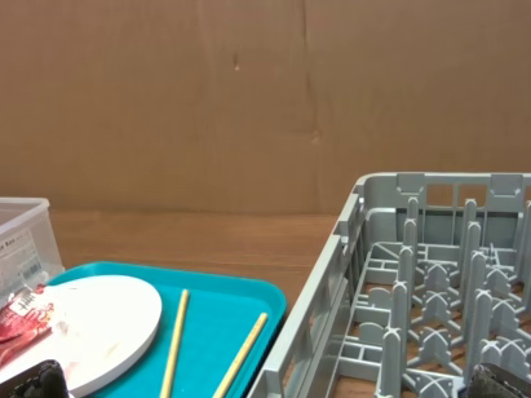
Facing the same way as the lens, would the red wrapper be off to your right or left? Left.
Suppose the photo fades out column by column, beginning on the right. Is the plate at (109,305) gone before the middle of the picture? No.
